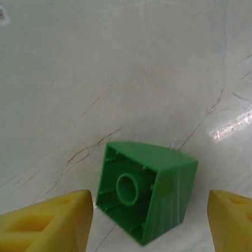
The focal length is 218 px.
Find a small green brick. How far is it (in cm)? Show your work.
Pixel: (143, 199)
Opposite edges: (133, 238), (154, 145)
Size in pixels = sqrt((154 - 133)**2 + (238 - 145)**2) = 95 px
Real size ~ 3.9 cm
Distance = focal length * real size / size in pixels = 218 * 3.9 / 95 = 8.9 cm
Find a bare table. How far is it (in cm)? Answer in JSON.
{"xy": [113, 69], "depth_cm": 9.9}
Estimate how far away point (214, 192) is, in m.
0.087
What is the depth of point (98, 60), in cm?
9.9
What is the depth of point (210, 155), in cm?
10.8
